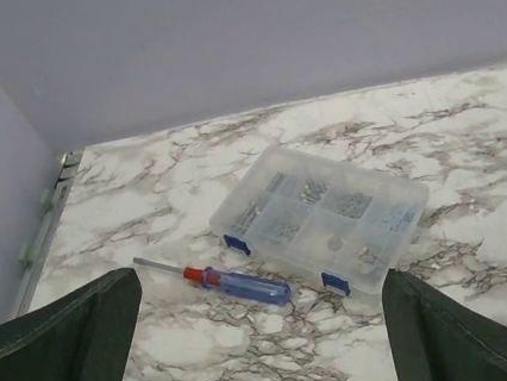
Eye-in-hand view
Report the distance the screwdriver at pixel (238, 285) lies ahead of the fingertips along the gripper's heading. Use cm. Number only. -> 17.9
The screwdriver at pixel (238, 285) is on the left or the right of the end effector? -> left
